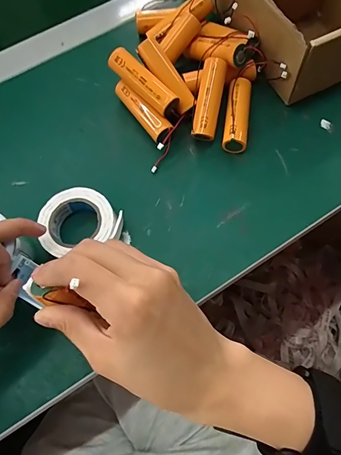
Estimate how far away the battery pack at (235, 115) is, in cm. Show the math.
Edge pixels: (243, 77), (233, 153)
Actual size: about 7.2 cm
Size in pixels = sqrt((243 - 233)^2 + (153 - 77)^2) = 77 px
Focal length: about 370 px
Distance from the camera = focal length * actual size / size in pixels = 370 * 7.2 / 77 = 34.6 cm
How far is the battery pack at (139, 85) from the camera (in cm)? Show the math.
Edge pixels: (111, 52), (175, 109)
Actual size: about 7.7 cm
Size in pixels = sqrt((175 - 111)^2 + (109 - 52)^2) = 86 px
Distance from the camera = focal length * actual size / size in pixels = 370 * 7.7 / 86 = 33.1 cm
